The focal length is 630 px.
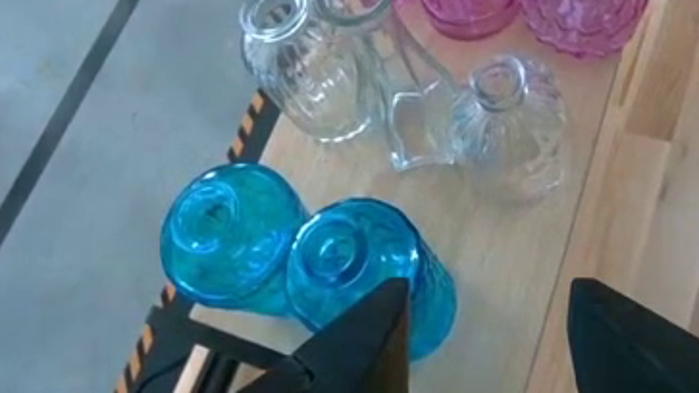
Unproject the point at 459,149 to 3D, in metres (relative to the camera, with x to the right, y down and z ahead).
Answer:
(0.058, -0.025, 0.322)

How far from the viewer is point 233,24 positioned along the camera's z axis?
6.054 ft

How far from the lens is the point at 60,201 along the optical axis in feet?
5.86

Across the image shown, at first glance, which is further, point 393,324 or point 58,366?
point 58,366

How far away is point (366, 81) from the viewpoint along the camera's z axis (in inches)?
13.27

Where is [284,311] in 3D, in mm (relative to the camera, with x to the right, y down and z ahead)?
(-31, 56, 314)

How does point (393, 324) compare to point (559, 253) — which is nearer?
point (393, 324)

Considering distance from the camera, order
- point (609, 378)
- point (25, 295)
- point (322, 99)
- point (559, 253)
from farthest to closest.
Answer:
point (25, 295), point (322, 99), point (559, 253), point (609, 378)

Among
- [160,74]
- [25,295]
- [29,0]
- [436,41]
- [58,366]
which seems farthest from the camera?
[29,0]

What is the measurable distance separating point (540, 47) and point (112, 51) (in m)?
1.81

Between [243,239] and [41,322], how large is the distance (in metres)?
1.56

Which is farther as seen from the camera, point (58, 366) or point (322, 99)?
point (58, 366)

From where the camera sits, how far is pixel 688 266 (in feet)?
1.39

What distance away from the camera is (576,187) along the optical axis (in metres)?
0.33

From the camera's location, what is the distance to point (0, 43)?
6.950 ft

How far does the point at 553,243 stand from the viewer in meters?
0.32

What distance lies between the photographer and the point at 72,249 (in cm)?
170.8

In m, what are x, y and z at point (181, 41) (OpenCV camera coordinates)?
(-0.472, -0.447, 1.882)

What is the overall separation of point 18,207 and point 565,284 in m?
1.73

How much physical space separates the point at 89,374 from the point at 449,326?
1.44 m

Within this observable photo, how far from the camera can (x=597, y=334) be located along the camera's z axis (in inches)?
3.38

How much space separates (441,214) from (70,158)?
1.70 metres

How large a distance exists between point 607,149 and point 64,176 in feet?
5.42
